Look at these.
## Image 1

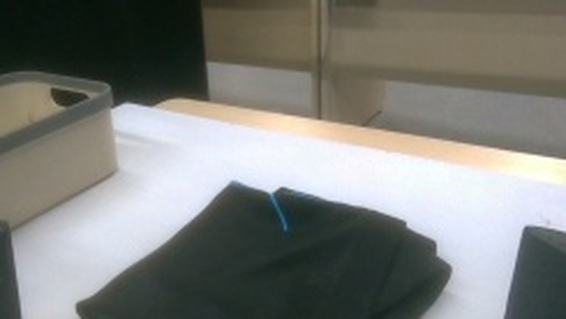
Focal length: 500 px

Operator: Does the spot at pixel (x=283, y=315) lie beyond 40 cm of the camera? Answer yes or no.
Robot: No.
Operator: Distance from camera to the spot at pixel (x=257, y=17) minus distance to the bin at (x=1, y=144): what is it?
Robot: It's 155.9 cm farther away.
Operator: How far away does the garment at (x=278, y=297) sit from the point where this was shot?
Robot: Close to 30.1 cm.
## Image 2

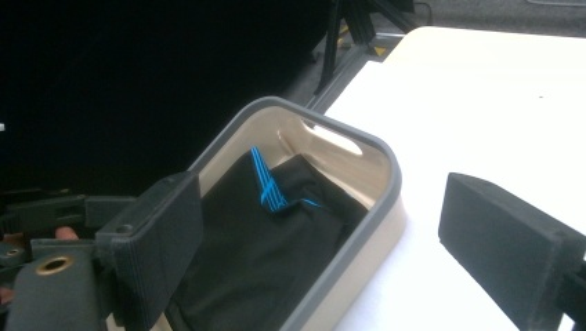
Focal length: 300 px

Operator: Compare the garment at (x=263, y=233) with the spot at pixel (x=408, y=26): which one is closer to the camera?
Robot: The closer one is the garment at (x=263, y=233).
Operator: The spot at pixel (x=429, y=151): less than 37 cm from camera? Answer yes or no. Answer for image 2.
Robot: Yes.
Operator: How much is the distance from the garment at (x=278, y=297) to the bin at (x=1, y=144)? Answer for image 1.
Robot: Somewhere around 26.4 cm.
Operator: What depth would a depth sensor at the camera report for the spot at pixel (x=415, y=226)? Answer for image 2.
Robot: I'd estimate 26.5 cm.
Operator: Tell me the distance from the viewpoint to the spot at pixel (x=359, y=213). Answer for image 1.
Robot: 36.7 cm from the camera.
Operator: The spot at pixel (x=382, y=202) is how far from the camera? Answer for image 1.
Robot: It's roughly 44.9 cm from the lens.
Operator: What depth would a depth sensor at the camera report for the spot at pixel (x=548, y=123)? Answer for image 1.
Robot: About 210.6 cm from the camera.
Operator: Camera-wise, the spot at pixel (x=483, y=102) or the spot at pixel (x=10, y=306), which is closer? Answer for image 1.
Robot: The spot at pixel (x=10, y=306) is closest.
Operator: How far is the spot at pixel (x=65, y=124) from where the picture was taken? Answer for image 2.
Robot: Maybe 84.5 cm.
